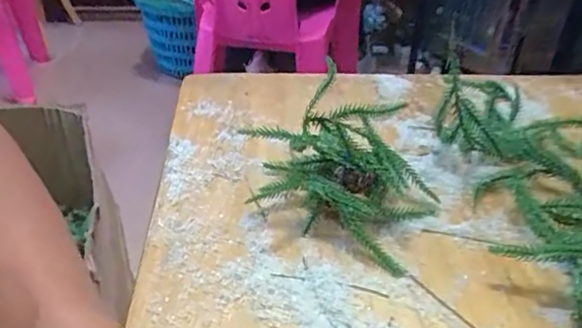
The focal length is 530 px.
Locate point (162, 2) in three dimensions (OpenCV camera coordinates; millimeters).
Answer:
(-476, -600, 1960)

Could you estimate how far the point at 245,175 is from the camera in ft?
1.378

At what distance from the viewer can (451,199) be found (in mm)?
399

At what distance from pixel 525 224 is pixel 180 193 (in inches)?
9.99

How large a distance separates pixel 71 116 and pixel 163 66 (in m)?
1.304

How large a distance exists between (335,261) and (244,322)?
0.074 meters

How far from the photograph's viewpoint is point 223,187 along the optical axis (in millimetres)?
405

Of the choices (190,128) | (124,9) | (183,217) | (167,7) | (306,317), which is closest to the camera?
(306,317)

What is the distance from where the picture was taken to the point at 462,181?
419 mm

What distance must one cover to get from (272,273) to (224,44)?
5.066 feet

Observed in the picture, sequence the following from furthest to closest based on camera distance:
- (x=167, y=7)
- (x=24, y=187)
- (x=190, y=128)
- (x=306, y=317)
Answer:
(x=167, y=7), (x=190, y=128), (x=306, y=317), (x=24, y=187)

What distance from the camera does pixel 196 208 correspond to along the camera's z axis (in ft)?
1.265

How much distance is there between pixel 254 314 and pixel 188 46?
183.0 centimetres

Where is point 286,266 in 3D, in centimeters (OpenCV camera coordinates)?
(-0.3, 6.6, 33.9)

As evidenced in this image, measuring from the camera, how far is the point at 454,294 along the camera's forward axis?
1.074 feet

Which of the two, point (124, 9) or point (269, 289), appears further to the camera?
point (124, 9)

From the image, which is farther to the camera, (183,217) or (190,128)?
(190,128)

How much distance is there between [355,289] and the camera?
12.80 inches

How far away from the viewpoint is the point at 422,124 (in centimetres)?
49.2

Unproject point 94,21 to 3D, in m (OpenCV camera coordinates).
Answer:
(-0.981, -0.710, 2.628)

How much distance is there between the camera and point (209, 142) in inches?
18.09

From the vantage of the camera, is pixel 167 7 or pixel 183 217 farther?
pixel 167 7

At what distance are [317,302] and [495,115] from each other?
278mm
